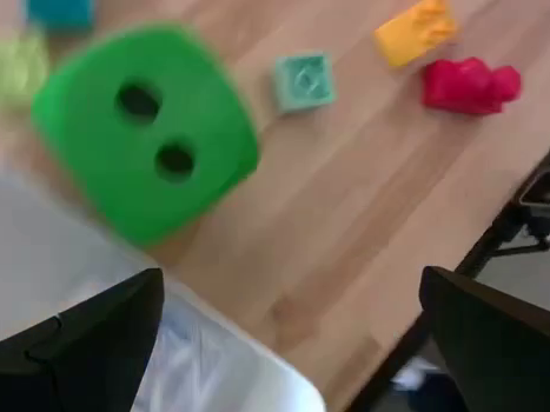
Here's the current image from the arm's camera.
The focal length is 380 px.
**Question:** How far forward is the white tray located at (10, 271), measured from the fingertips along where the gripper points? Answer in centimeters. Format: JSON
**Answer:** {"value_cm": 8.7}

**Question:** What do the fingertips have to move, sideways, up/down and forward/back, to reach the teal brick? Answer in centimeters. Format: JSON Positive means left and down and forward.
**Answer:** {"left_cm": -1.5, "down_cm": -5.3, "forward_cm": 15.7}

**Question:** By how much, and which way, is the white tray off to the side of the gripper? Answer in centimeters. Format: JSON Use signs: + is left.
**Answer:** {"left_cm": 14.7}

